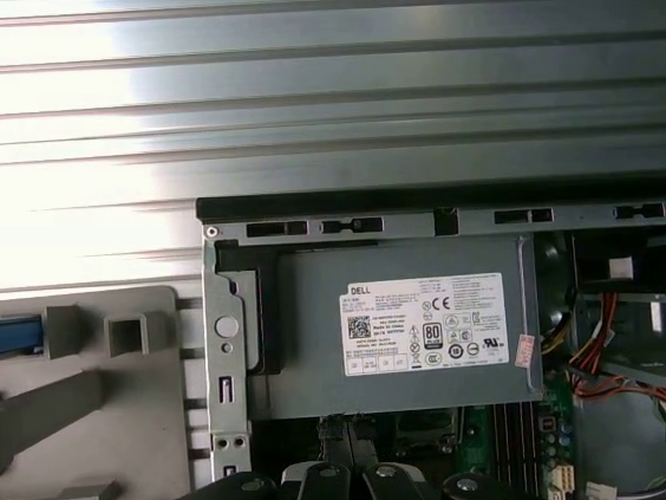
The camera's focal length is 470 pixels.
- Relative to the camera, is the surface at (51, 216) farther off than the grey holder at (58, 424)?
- Yes
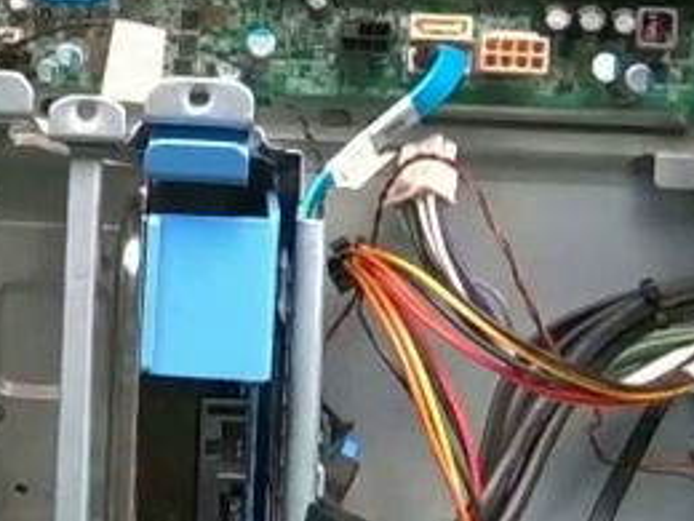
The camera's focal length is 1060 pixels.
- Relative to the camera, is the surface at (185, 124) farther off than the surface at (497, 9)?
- No
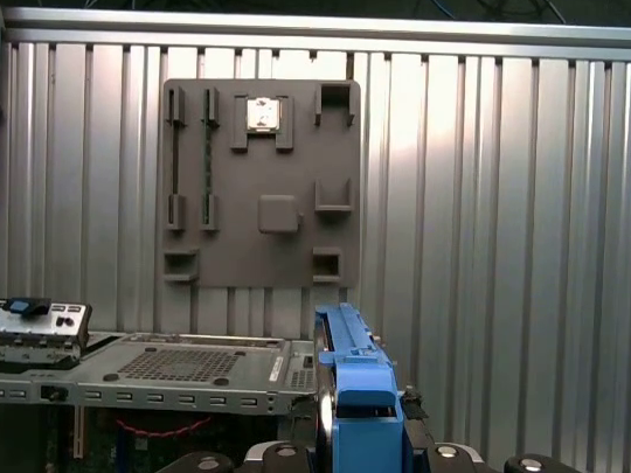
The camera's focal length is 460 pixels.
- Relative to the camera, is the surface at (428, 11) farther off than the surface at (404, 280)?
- Yes
